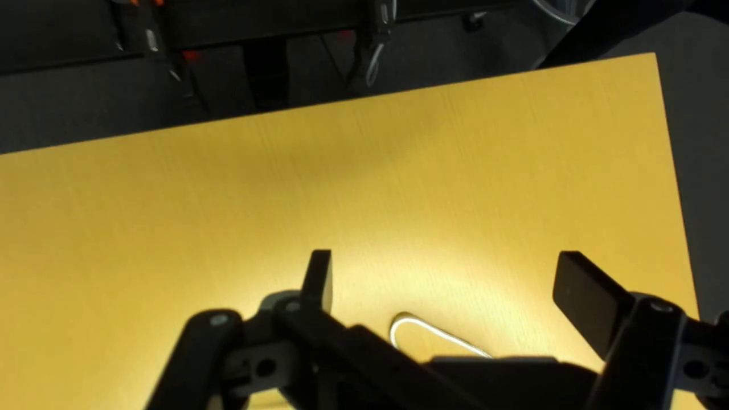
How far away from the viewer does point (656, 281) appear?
0.520 m

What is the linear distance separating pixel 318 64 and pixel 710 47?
1.373m

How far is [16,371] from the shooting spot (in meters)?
0.405

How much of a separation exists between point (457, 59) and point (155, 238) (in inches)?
46.29

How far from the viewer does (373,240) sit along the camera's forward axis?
466mm

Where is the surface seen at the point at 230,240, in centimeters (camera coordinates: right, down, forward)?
(-14.2, 3.5, 43.9)

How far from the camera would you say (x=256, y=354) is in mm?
110

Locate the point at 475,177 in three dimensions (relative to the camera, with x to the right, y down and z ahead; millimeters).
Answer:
(127, -34, 484)

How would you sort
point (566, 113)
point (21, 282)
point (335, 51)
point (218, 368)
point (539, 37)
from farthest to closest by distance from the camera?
1. point (539, 37)
2. point (335, 51)
3. point (566, 113)
4. point (21, 282)
5. point (218, 368)

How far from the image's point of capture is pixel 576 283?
144 millimetres

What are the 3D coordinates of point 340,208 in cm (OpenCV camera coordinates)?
(-2.9, 0.1, 46.0)

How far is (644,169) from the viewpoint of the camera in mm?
517

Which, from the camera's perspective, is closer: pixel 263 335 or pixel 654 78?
pixel 263 335

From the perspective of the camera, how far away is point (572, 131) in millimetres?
503

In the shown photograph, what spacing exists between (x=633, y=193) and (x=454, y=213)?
230 millimetres

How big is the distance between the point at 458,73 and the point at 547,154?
0.937 m

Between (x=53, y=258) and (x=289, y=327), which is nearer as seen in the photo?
(x=289, y=327)

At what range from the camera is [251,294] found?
17.42 inches

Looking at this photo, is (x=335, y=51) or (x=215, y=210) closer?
(x=215, y=210)

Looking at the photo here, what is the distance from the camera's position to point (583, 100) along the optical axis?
0.505 meters

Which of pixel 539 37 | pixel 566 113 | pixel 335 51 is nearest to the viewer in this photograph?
pixel 566 113

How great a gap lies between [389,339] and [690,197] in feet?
4.877

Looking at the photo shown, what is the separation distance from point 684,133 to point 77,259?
1763 millimetres
